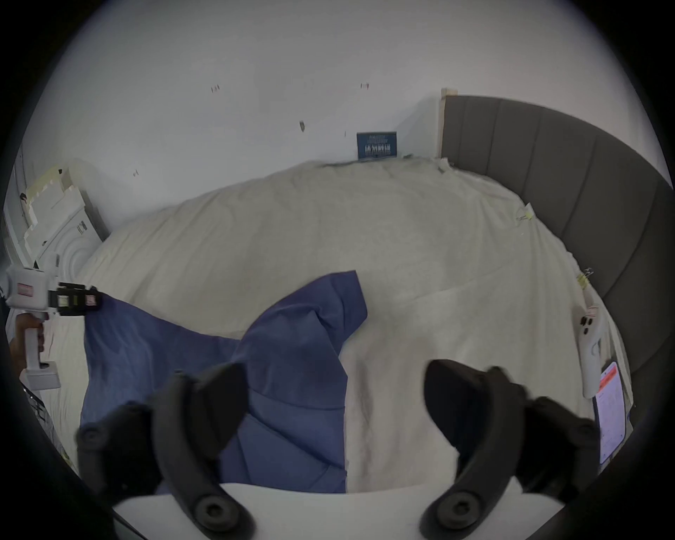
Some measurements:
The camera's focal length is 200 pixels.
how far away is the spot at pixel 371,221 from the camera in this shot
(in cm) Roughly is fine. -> 36 cm
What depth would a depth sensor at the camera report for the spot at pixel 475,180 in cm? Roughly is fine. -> 43 cm
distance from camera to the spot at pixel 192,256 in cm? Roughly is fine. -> 36 cm
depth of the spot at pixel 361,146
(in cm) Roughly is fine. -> 76 cm
